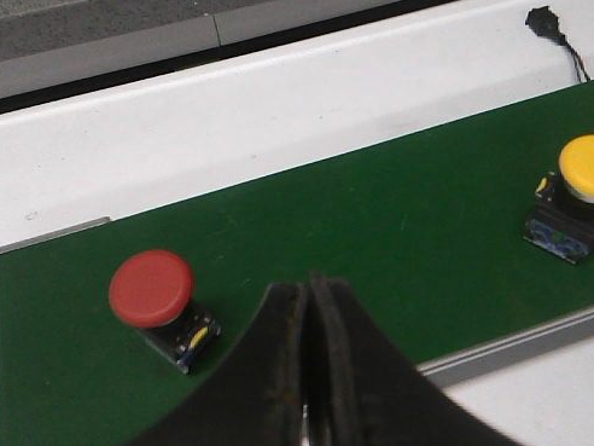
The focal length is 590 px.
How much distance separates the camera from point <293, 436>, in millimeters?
~71mm

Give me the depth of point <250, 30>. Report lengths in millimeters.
~533mm

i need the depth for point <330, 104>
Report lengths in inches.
~20.0in

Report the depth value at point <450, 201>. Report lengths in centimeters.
~37.5cm

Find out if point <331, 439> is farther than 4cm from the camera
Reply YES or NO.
YES

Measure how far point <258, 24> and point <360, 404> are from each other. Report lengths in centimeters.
~50.0cm

